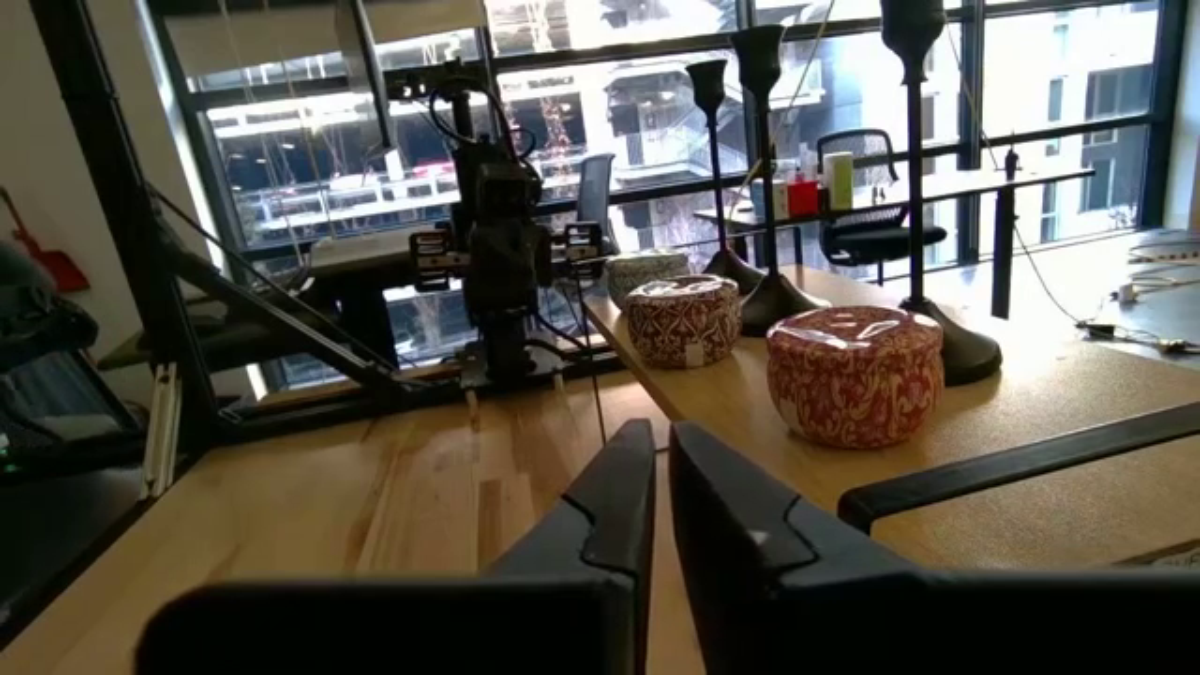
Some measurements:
**I need the width of the red patterned bowl at (855, 375).**
Around 6.2 cm

**What distance separates the red patterned bowl at (855, 375) from the camera?**
Around 21.0 cm

